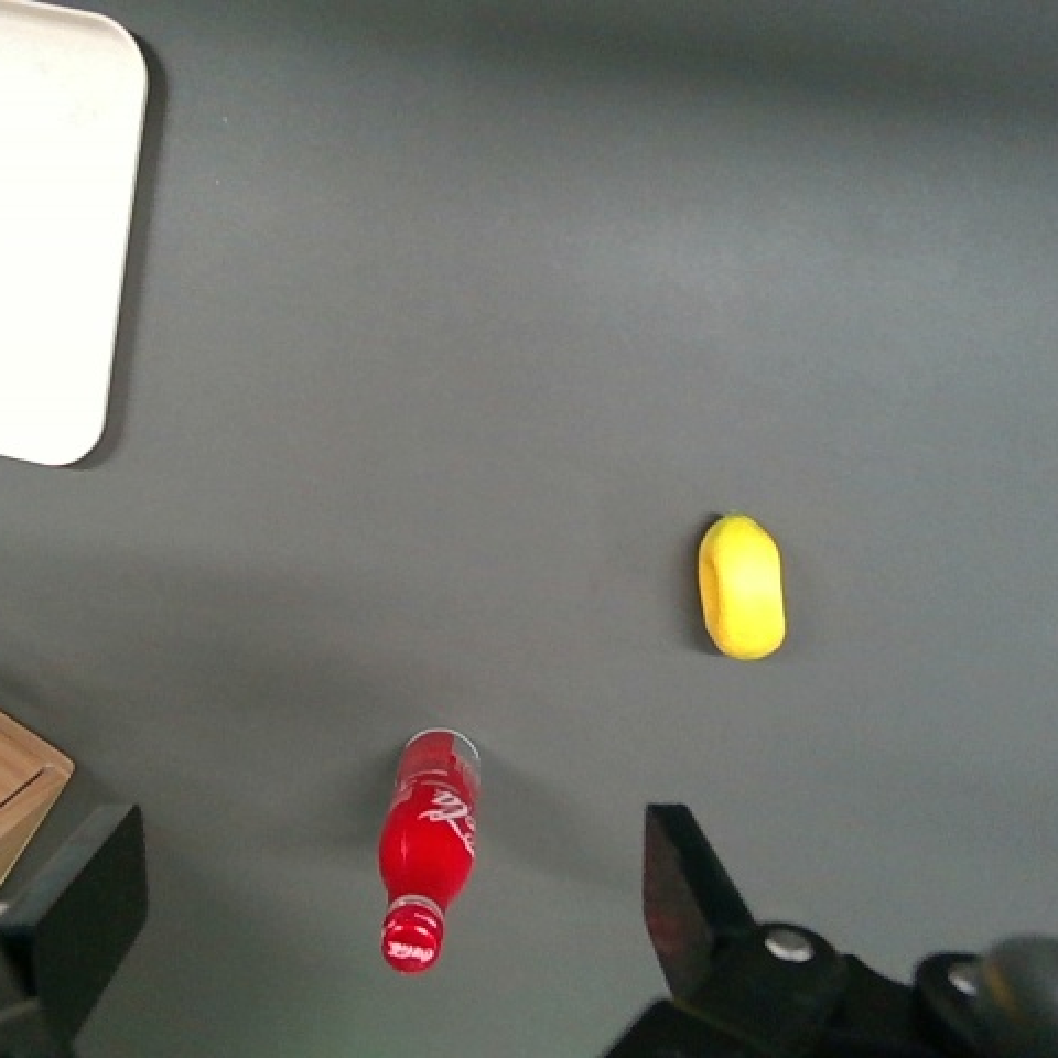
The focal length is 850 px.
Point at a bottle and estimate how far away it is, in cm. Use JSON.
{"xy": [430, 827], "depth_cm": 44.4}
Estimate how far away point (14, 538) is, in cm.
55.1
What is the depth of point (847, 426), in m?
0.508
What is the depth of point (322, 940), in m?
0.590
